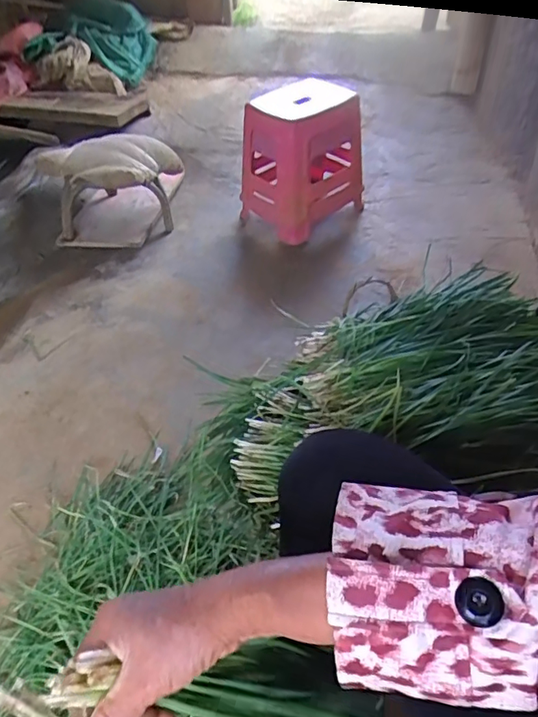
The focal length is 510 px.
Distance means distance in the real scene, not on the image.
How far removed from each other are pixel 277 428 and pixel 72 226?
1.216 meters

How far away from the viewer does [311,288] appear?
1561 millimetres

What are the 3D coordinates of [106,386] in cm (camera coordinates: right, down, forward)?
(-38.6, 6.6, 121.4)

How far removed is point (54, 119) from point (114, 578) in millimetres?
1849

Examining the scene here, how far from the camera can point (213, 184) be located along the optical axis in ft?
6.777

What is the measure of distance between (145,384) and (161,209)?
746 millimetres

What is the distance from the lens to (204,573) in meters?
0.794

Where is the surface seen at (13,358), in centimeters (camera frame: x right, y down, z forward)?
(-64.1, -0.1, 128.3)

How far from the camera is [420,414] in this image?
0.649 m

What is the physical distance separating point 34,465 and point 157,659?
82.2cm

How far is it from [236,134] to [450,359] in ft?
5.761

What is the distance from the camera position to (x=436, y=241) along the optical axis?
1.713m

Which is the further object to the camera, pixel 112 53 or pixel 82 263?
pixel 112 53

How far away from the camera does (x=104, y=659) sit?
0.986ft

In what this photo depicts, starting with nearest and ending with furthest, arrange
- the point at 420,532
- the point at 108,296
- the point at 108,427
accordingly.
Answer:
the point at 420,532, the point at 108,427, the point at 108,296

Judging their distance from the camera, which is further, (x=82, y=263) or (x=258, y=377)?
(x=82, y=263)

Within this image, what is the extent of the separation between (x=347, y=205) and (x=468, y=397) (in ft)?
4.144

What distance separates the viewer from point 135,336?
1.345m

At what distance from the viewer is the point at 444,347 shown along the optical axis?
74.1cm

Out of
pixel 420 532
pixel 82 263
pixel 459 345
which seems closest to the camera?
pixel 420 532

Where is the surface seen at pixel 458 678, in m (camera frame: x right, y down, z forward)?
(0.109, 0.185, 0.295)

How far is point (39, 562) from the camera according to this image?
2.795ft

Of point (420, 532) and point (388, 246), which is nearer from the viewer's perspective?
point (420, 532)
